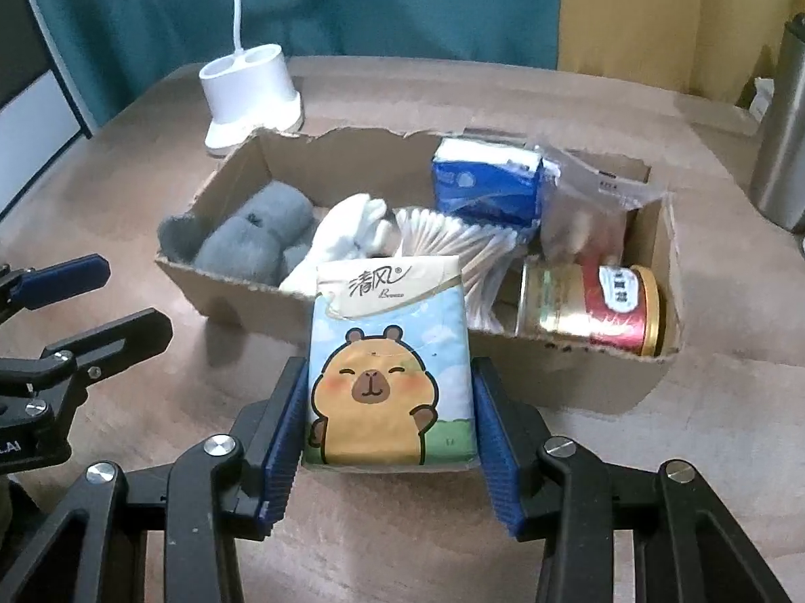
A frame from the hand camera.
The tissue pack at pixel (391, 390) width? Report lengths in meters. Width-wise, the tissue pack at pixel (391, 390) comes in at 0.042 m.
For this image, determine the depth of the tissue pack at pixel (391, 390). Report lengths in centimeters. Seen from the camera, the tissue pack at pixel (391, 390) lies at a depth of 10.4 cm.
